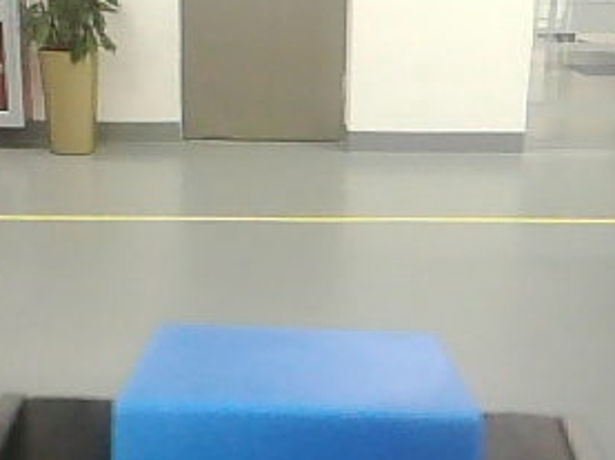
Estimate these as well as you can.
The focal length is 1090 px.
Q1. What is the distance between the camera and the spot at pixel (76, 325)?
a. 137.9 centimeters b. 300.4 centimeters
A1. b

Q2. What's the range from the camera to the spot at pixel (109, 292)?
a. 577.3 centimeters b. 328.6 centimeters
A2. b

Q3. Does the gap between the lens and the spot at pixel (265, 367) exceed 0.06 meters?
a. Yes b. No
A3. a

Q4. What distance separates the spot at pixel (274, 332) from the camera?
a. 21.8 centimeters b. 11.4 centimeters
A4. b

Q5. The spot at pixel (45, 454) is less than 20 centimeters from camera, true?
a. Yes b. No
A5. a

